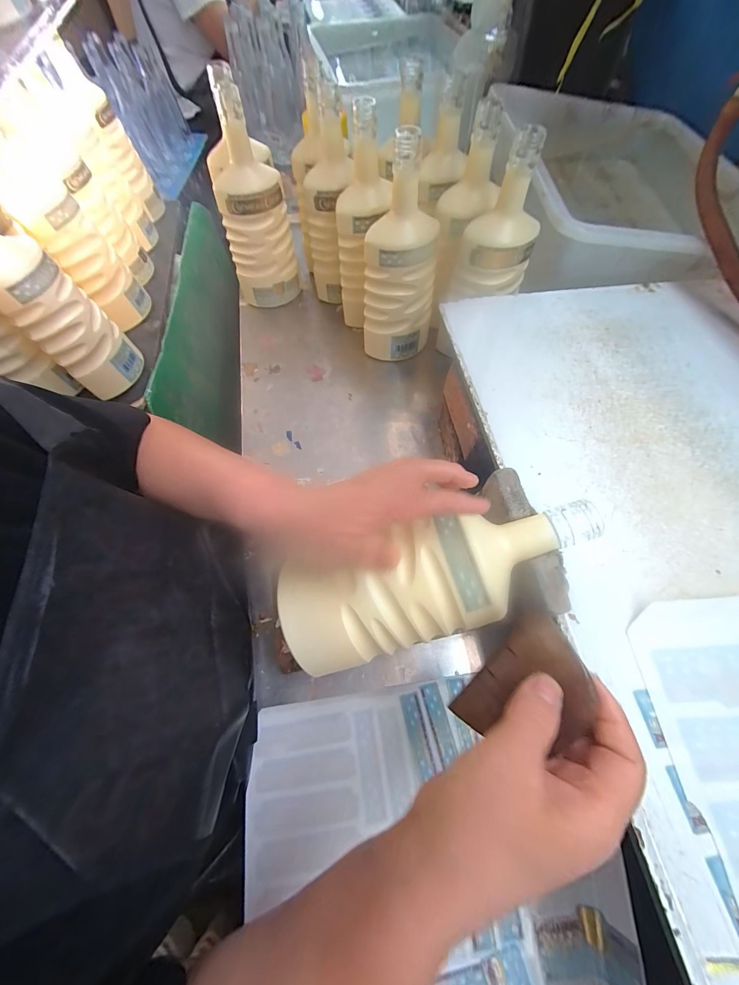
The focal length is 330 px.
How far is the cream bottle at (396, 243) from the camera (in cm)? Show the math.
Edge pixels: (404, 126), (398, 361)
Physical size ≈ 32.5 cm
Size in pixels = √((404 − 398)² + (361 − 126)²) = 235 px
Distance = focal length × physical size ÷ size in pixels = 330 × 32.5 ÷ 235 = 45.6 cm
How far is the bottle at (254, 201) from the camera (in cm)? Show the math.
Edge pixels: (222, 63), (272, 308)
Physical size ≈ 39.4 cm
Size in pixels = √((272 − 222)² + (308 − 63)²) = 250 px
Distance = focal length × physical size ÷ size in pixels = 330 × 39.4 ÷ 250 = 52.0 cm
